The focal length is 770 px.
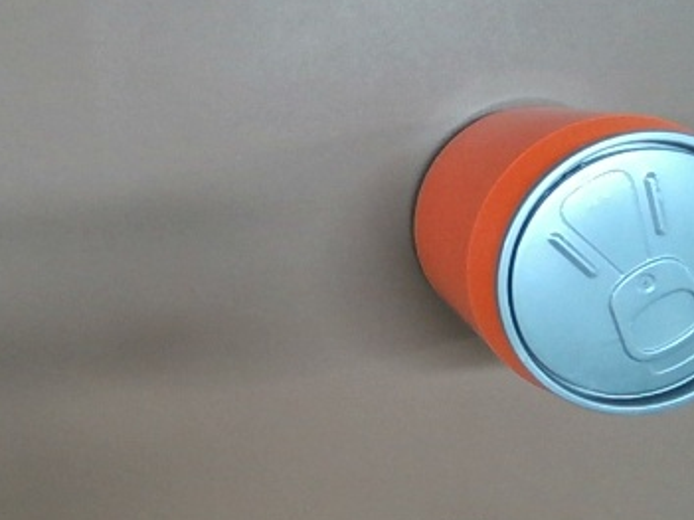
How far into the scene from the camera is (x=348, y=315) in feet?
2.130

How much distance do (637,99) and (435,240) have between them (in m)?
0.215

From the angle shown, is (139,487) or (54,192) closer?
(54,192)

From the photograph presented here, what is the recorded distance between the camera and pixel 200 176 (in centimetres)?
61.0

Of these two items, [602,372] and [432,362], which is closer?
[602,372]

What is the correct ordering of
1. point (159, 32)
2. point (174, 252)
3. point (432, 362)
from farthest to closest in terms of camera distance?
1. point (432, 362)
2. point (174, 252)
3. point (159, 32)

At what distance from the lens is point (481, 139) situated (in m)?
0.554

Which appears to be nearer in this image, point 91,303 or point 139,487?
point 91,303

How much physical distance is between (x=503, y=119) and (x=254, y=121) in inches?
7.48

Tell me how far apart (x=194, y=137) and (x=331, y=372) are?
0.229 metres

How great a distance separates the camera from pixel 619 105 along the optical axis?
2.071 ft

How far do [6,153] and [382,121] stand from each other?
11.88 inches

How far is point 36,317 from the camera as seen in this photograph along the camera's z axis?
623mm

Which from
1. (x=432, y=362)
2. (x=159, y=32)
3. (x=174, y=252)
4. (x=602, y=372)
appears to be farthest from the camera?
(x=432, y=362)

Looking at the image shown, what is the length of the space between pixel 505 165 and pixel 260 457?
0.348 m

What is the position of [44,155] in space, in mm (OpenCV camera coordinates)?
(-243, -84, 593)

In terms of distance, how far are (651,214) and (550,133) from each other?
0.076 metres

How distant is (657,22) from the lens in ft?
2.030

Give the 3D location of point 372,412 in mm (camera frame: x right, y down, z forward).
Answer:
(21, 133, 671)

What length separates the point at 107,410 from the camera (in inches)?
25.47

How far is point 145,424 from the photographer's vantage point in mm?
653

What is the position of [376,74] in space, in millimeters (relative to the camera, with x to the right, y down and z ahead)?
(22, -146, 606)

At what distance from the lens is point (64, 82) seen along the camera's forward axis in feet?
1.911
